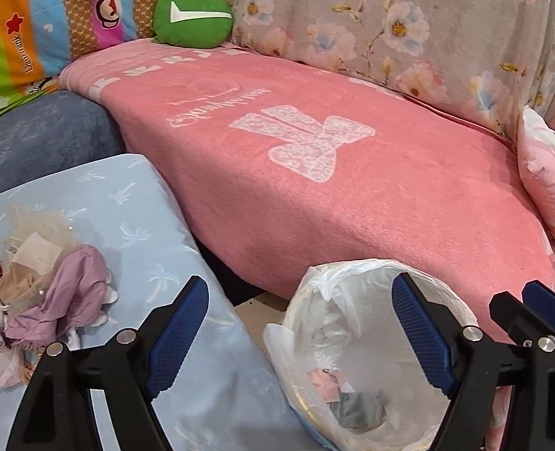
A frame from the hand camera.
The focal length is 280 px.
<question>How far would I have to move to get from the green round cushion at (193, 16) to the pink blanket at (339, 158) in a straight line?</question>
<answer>954 mm</answer>
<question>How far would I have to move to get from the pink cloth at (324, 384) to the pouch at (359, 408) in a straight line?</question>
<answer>79 mm</answer>
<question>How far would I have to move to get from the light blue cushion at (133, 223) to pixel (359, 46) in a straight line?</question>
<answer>865 mm</answer>
